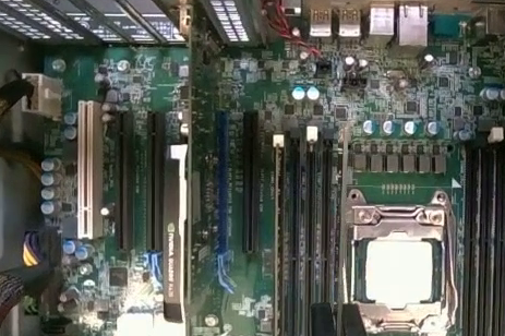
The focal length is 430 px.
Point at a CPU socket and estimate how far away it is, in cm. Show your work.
Position in the image: (401, 259)
Opposite edges: (401, 205), (401, 332)
Size in the image = 332 - 205 = 127 px
Actual size: about 8.2 cm
Distance = focal length * actual size / size in the image = 430 * 8.2 / 127 = 27.8 cm
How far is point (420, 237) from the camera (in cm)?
27.7
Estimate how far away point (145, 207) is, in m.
0.278
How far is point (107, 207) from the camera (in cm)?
27.2
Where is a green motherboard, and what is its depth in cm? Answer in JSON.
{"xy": [243, 155], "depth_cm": 27.8}
